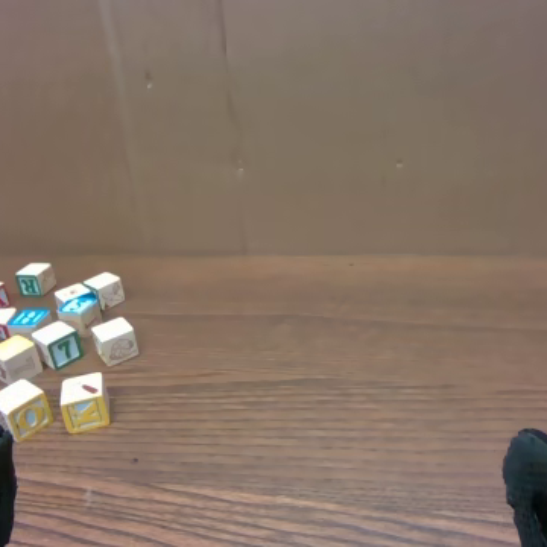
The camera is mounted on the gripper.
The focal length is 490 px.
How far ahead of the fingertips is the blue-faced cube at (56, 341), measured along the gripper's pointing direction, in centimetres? Close to 30.0 cm.
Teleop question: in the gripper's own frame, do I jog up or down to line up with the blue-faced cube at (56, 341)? In the end effector's frame, the vertical direction toward the blue-faced cube at (56, 341) is down.
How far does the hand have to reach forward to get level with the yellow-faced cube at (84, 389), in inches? Looks like 8.9 in.
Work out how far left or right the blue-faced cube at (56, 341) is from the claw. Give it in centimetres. 19.3 cm to the left to line up with the blue-faced cube at (56, 341).
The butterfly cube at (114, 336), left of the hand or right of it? For the butterfly cube at (114, 336), it's left.
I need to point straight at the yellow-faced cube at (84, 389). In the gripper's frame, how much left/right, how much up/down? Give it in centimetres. The sideways and vertical offset from the gripper's axis to the yellow-faced cube at (84, 389) is 14.2 cm to the left and 16.4 cm down.
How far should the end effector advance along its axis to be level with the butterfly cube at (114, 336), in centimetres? 30.4 cm ahead.
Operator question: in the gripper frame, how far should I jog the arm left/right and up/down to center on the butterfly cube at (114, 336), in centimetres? To line the gripper up with the butterfly cube at (114, 336) in its own frame, it should move 14.1 cm to the left and 16.5 cm down.
